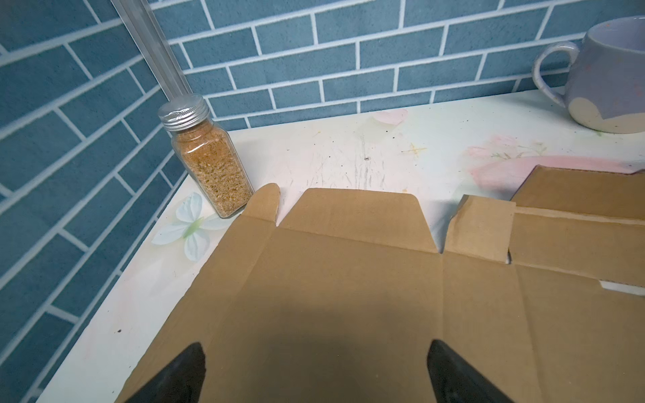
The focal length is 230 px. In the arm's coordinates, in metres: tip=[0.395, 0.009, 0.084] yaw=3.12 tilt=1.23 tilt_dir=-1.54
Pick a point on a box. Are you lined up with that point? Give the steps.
Box: at (316, 305)
Where the gripper would land if lowered vertically: (329, 388)
Gap right in the image ≈ -0.008 m
Gap up in the image ≈ 0.054 m
Image right, in the arm's axes = (cos(yaw), sin(yaw)) = (cos(3.12), sin(3.12)) = (-1.000, 0.022)
Image up, in the arm's axes = (-sin(yaw), cos(yaw)) = (-0.022, -1.000)
Move = gap right · image right + gap up · image up = -0.008 · (-1.000, 0.022) + 0.054 · (-0.022, -1.000) = (0.007, -0.054) m
New position = tip + move = (0.395, 0.009) + (0.007, -0.054) = (0.402, -0.045) m
Length of the move = √(0.007² + (-0.054)²) = 0.054 m
Lined up (within 0.02 m)? 0.054 ≥ 0.02, so no
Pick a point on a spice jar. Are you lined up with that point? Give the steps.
Spice jar: at (202, 144)
Where the gripper would land if lowered vertically: (329, 388)
Gap right in the image ≈ -0.105 m
Gap up in the image ≈ 0.172 m
Image right, in the arm's axes = (cos(yaw), sin(yaw)) = (cos(3.12), sin(3.12)) = (-1.000, 0.022)
Image up, in the arm's axes = (-sin(yaw), cos(yaw)) = (-0.022, -1.000)
Move = gap right · image right + gap up · image up = -0.105 · (-1.000, 0.022) + 0.172 · (-0.022, -1.000) = (0.101, -0.174) m
New position = tip + move = (0.395, 0.009) + (0.101, -0.174) = (0.496, -0.165) m
Length of the move = √(0.101² + (-0.174)²) = 0.201 m
Lined up (within 0.02 m)? 0.201 ≥ 0.02, so no
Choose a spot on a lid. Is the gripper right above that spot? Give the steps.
Lid: at (182, 112)
Where the gripper would land if lowered vertically: (329, 388)
Gap right in the image ≈ -0.110 m
Gap up in the image ≈ 0.175 m
Image right, in the arm's axes = (cos(yaw), sin(yaw)) = (cos(3.12), sin(3.12)) = (-1.000, 0.022)
Image up, in the arm's axes = (-sin(yaw), cos(yaw)) = (-0.022, -1.000)
Move = gap right · image right + gap up · image up = -0.110 · (-1.000, 0.022) + 0.175 · (-0.022, -1.000) = (0.106, -0.177) m
New position = tip + move = (0.395, 0.009) + (0.106, -0.177) = (0.501, -0.168) m
Length of the move = √(0.106² + (-0.177)²) = 0.206 m
Lined up (within 0.02 m)? 0.206 ≥ 0.02, so no
